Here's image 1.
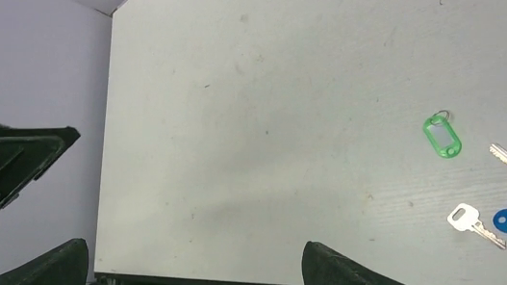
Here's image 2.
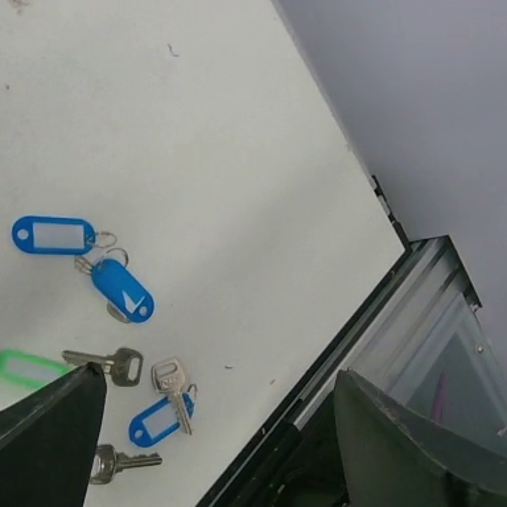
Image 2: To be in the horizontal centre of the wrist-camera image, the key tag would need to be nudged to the right.
